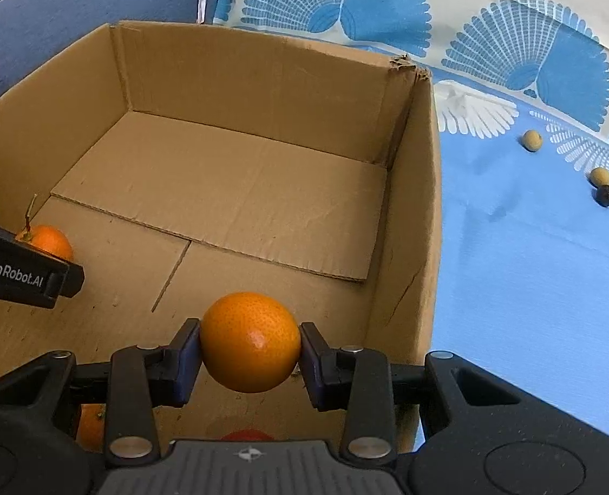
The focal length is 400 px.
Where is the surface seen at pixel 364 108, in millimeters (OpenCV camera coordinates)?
(50, -111, 312)

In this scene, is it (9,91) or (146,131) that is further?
(146,131)

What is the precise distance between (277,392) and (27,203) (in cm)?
23.8

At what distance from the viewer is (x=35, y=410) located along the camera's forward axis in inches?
2.34

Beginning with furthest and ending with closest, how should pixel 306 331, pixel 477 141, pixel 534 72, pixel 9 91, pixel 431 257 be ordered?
pixel 534 72, pixel 477 141, pixel 9 91, pixel 431 257, pixel 306 331

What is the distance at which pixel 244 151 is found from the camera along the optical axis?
0.346 metres

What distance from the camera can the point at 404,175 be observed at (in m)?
0.268

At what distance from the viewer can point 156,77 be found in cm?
33.4

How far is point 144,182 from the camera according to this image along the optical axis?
0.310 metres

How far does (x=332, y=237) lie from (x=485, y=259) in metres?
0.146

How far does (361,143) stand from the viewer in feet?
1.111

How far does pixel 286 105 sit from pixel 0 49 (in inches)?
10.17

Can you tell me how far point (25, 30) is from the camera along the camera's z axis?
0.263 meters

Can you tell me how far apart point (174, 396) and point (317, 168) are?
27.3cm

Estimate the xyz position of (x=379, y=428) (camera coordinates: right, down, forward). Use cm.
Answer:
(1.4, 3.2, 6.6)

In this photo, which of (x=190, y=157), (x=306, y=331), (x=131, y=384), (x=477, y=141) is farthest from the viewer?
(x=477, y=141)

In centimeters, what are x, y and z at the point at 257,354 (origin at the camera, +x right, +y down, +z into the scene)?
(-1.4, 3.2, 11.9)

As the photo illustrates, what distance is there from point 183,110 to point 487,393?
0.357 meters

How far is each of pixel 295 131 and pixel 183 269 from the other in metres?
0.161

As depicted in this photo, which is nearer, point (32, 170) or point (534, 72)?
point (32, 170)

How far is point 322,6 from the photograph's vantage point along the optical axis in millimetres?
500

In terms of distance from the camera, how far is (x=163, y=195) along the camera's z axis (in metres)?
0.304

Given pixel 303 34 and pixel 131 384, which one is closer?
pixel 131 384
